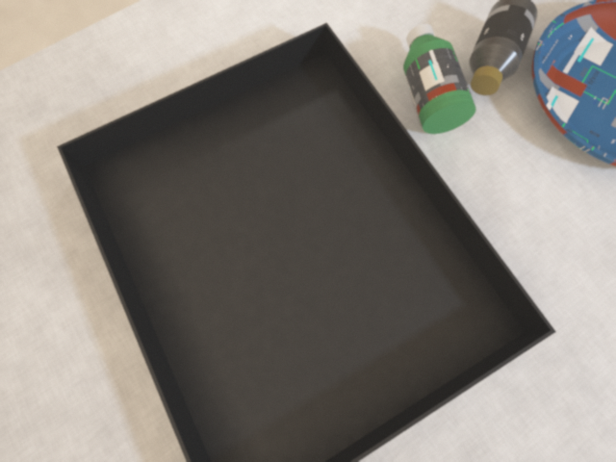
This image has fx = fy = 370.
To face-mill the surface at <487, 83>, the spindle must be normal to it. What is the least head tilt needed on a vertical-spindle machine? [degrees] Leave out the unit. 90
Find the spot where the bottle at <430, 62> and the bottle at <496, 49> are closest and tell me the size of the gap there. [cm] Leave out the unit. 1.2
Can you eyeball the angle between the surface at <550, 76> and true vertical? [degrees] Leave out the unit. 69
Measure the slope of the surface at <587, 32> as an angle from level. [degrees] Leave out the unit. 24
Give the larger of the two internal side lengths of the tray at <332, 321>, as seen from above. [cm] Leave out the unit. 37.9
